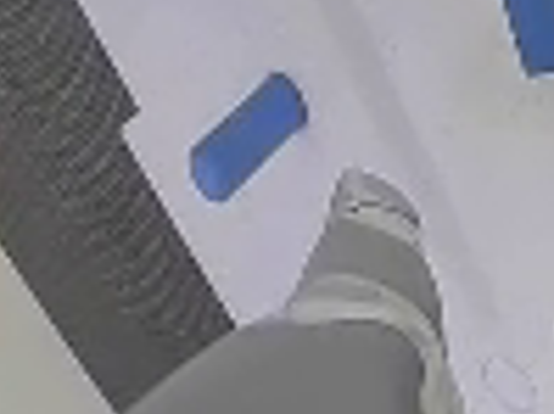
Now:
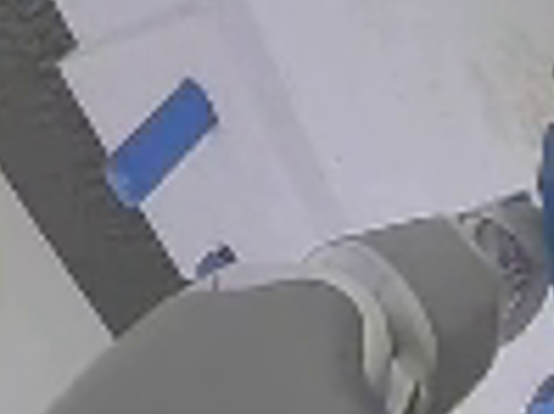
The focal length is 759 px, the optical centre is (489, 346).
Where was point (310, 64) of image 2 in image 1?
[418, 5]
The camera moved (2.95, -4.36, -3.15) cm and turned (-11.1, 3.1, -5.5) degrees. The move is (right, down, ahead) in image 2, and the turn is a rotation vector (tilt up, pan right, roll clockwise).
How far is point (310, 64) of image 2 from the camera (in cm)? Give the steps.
In image 1: (418, 5)
Lens distortion: too large to triangulate
Estimated depth ≈ 19.8 cm
